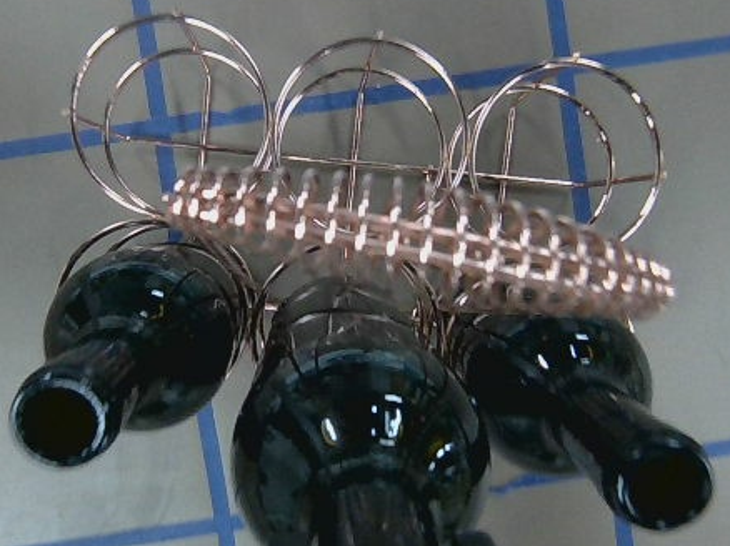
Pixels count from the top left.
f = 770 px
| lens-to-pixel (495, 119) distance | 17.7 in |
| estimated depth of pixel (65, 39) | 17.0 in |
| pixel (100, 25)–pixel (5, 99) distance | 2.7 in |
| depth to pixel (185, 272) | 11.1 in |
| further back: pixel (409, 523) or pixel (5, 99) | pixel (5, 99) |
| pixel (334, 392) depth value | 7.6 in |
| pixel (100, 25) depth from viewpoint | 17.0 in |
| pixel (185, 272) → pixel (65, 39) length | 8.9 in |
